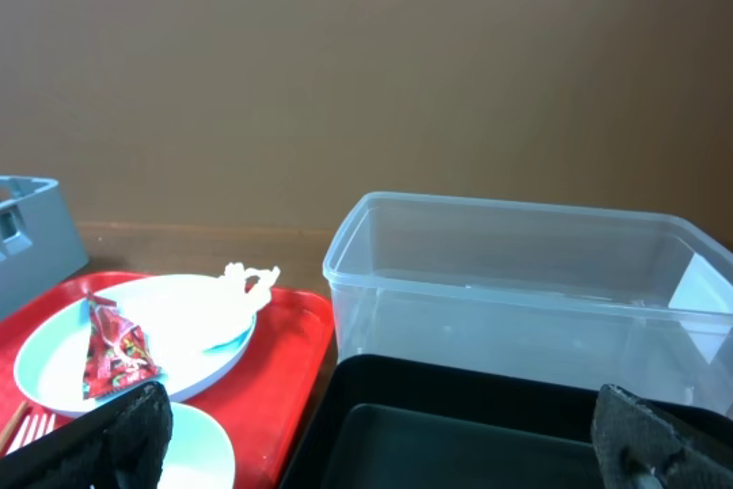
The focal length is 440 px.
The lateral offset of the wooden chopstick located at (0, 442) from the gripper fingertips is 10.1 inches to the left.
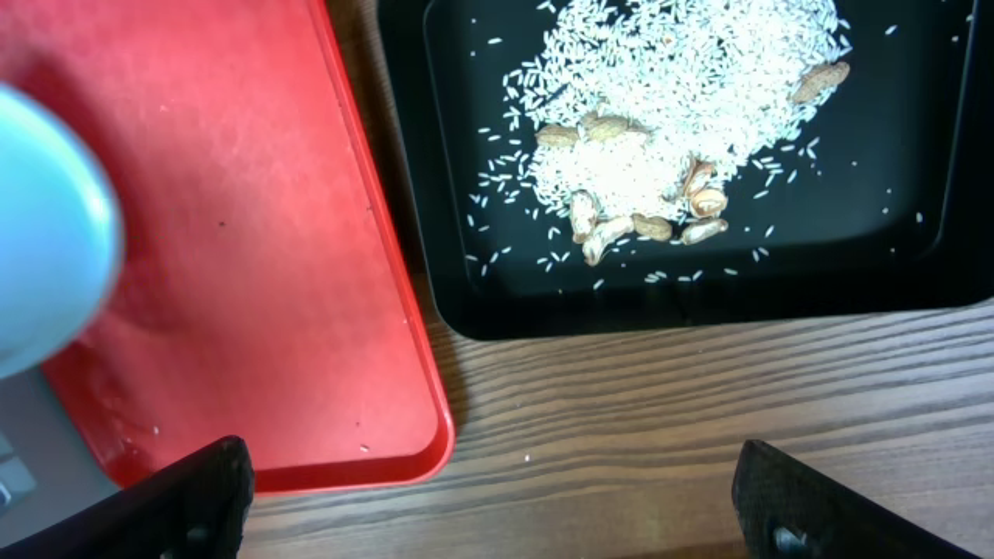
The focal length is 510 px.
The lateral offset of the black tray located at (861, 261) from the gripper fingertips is 7.6 inches to the right.
